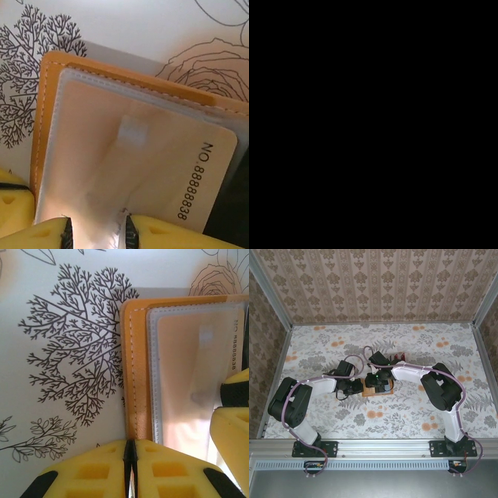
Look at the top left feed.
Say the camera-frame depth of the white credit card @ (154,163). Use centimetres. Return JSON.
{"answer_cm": 8.9}
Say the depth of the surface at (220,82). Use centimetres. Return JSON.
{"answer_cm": 8.7}
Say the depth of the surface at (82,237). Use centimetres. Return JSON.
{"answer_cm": 10.8}
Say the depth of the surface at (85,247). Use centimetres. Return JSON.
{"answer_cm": 10.8}
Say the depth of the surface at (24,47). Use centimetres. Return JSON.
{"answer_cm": 11.1}
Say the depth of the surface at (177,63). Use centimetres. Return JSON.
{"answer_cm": 9.0}
